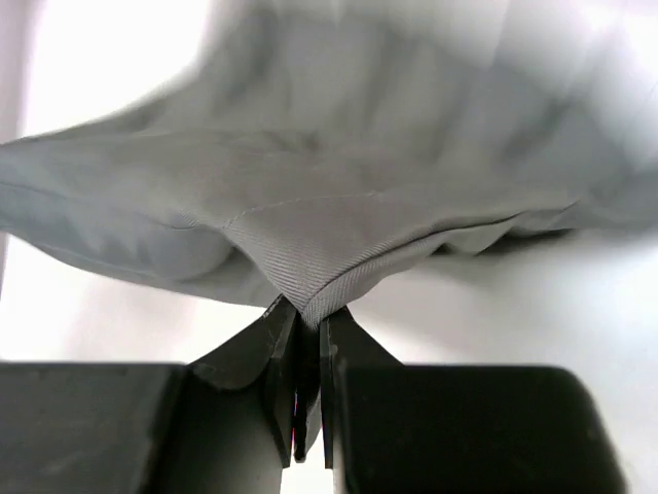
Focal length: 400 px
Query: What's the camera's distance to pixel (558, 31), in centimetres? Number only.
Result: 25.3
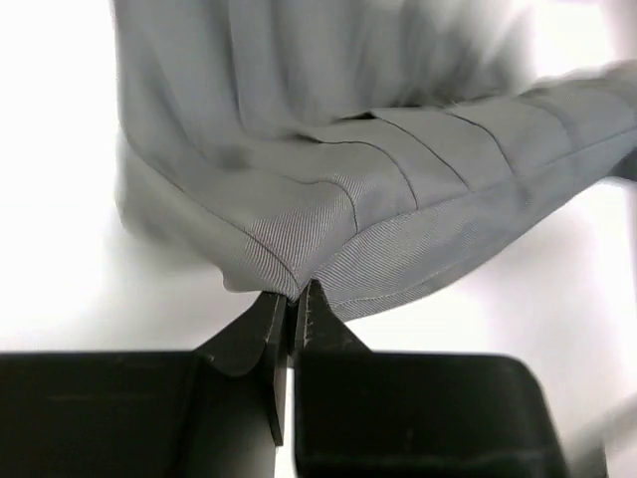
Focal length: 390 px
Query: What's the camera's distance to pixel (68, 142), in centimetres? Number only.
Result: 30.1
